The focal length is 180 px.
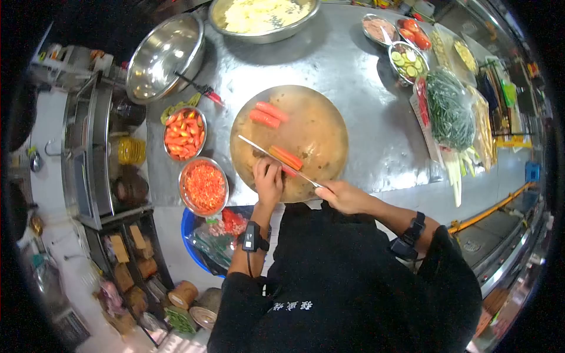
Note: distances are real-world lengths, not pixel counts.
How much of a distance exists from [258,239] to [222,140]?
1.094 feet

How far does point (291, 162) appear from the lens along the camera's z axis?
19.41 inches

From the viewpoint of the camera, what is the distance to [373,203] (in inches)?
12.64

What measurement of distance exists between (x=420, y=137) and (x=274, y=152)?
513 millimetres

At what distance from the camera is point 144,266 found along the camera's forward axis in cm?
107.4

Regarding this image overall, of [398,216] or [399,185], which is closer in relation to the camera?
[398,216]

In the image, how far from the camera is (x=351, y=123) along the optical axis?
1.693 ft

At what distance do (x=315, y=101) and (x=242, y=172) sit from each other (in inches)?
11.72

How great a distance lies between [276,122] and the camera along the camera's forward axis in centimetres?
49.4

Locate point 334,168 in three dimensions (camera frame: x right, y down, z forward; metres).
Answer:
(0.145, -0.007, 0.496)

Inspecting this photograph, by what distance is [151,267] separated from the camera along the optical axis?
3.754 feet

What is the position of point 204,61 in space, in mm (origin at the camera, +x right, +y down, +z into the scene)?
(-300, -415, 546)

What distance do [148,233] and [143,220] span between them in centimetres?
15.6

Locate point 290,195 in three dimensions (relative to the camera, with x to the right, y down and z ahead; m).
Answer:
(0.020, 0.072, 0.515)

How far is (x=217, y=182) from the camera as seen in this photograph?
1.831ft

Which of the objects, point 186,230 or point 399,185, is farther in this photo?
point 186,230

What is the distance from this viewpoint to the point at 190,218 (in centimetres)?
83.7

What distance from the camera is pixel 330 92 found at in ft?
1.694

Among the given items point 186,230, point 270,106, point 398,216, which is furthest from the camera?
point 186,230

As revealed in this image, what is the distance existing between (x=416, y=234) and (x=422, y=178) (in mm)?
349

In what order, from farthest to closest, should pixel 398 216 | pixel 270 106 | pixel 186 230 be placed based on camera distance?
1. pixel 186 230
2. pixel 270 106
3. pixel 398 216

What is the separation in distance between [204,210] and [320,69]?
0.603 m
